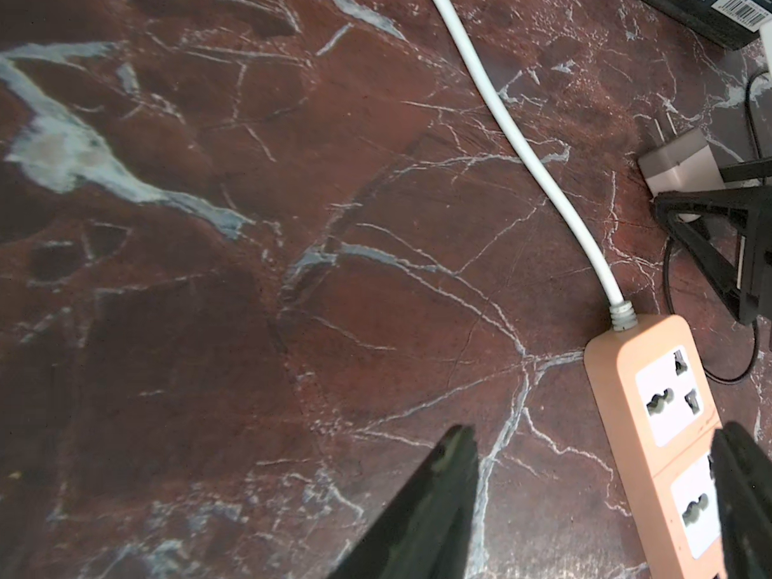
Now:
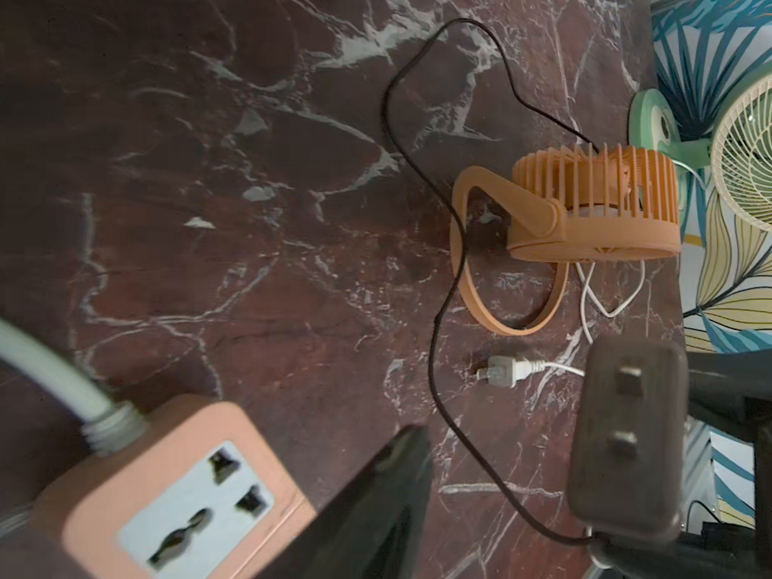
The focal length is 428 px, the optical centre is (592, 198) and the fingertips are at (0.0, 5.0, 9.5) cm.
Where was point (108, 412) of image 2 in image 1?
[622, 303]
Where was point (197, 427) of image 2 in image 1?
[667, 328]
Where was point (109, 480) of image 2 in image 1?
[634, 338]
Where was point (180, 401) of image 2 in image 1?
[646, 315]
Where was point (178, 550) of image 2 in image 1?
[658, 408]
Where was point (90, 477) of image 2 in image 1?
[618, 338]
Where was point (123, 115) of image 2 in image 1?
[629, 129]
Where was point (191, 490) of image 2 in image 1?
[665, 370]
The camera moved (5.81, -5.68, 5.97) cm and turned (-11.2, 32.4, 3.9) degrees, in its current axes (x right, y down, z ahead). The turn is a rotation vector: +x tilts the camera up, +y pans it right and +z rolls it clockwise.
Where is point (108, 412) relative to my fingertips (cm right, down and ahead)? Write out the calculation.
Match in image 1: (622, 303)
Lens distortion: small
Corrected for the turn = (622, 303) rotated by (11.2, -32.4, -3.9) degrees = (368, 229)
Parallax in x = 368 − 108 = 260 px
Pixels from centre = 368 − 592 = -224 px
Depth = (focal length × move right − pixels from centre × move ahead) / parallax = (428 × 5.81 − (-224) × 5.97) / 260 = (2486.68 − (-1337.28)) / 260 = 3823.96 / 260 = 14.7 cm
Right of the camera ≈ -16.7 cm
Down from the camera ≈ 6.9 cm
Offset = (right, down, depth) − fingertips = (-16.7, 6.9, 14.7) − (0.0, 5.0, 9.5) = (-16.7, 1.9, 5.2) cm
Between the fingers? no
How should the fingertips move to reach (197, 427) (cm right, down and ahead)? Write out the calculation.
Match in image 1: (667, 328)
Lens distortion: small
Corrected for the turn = (667, 328) rotated by (11.2, -32.4, -3.9) degrees = (423, 247)
Parallax in x = 423 − 197 = 226 px
Pixels from centre = 423 − 592 = -169 px
Depth = (focal length × move right − pixels from centre × move ahead) / parallax = (428 × 5.81 − (-169) × 5.97) / 226 = (2486.68 − (-1008.93)) / 226 = 3495.61 / 226 = 15.5 cm
Right of the camera ≈ -14.4 cm
Down from the camera ≈ 7.8 cm
Offset = (right, down, depth) − fingertips = (-14.4, 7.8, 15.5) − (0.0, 5.0, 9.5) = (-14.4, 2.8, 6.0) cm
Between the fingers? no
